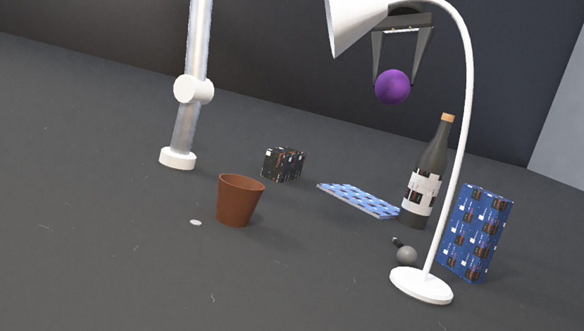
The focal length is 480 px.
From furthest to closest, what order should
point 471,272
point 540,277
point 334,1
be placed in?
point 540,277 → point 471,272 → point 334,1

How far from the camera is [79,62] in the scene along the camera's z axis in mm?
2662

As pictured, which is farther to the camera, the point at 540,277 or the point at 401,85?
the point at 540,277

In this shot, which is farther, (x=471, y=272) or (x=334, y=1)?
(x=471, y=272)

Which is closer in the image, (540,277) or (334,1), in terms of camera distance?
(334,1)

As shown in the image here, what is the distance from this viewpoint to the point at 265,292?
2.212 ft

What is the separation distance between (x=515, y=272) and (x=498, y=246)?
198 millimetres

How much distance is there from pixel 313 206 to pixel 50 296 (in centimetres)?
72.0

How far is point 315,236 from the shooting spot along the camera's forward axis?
96.1 cm

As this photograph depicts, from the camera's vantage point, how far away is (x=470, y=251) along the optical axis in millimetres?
955

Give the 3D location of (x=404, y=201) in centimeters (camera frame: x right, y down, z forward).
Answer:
(29.2, 9.4, 125.0)

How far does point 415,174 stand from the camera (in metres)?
1.223

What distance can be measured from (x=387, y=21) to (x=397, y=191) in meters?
0.792

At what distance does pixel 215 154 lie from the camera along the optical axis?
1.410m

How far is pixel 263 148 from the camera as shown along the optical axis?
172.1 cm

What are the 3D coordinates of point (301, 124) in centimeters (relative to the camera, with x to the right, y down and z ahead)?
(5.7, -23.5, 276.7)

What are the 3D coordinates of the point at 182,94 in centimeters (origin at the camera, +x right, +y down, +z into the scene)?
(-25.6, -16.4, 111.7)

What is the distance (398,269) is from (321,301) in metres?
0.219

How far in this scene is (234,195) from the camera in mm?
861

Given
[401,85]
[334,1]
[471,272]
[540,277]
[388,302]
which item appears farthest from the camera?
[540,277]

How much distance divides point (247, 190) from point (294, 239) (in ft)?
0.448

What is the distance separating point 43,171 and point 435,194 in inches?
35.19

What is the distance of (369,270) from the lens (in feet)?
2.837
